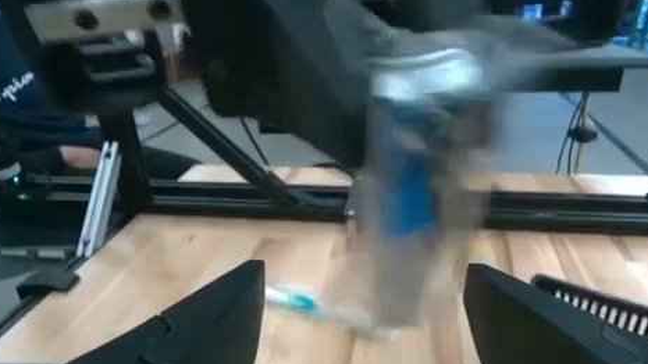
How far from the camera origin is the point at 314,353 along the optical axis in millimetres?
382

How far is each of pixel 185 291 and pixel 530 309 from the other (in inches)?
17.48

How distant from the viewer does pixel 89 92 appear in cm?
14.6

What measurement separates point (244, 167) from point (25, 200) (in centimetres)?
35.6

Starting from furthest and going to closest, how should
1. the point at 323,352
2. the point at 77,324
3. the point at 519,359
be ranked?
the point at 77,324, the point at 323,352, the point at 519,359

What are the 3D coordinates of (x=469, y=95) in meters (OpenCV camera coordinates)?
(0.025, -0.015, 0.076)

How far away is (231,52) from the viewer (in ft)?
0.391

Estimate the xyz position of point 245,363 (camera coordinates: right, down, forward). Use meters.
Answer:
(-0.015, 0.036, 0.088)

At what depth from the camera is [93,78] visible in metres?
0.146

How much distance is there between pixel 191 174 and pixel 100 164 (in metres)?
0.179

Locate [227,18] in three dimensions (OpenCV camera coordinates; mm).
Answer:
(-24, -41, 115)

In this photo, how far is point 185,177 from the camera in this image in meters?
0.738

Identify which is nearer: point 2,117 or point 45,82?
point 45,82

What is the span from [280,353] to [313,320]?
49 millimetres

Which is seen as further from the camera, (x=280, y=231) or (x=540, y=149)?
(x=540, y=149)

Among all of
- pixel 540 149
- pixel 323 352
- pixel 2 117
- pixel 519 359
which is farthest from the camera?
pixel 540 149

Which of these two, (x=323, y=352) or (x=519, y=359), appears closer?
(x=519, y=359)

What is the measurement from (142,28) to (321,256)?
1.353 ft

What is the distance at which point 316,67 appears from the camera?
85 mm

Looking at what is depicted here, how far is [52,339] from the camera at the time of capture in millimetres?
413

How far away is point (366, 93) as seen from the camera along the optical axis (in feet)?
0.256

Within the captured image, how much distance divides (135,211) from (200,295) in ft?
1.965

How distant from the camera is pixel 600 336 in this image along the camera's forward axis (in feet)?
0.218
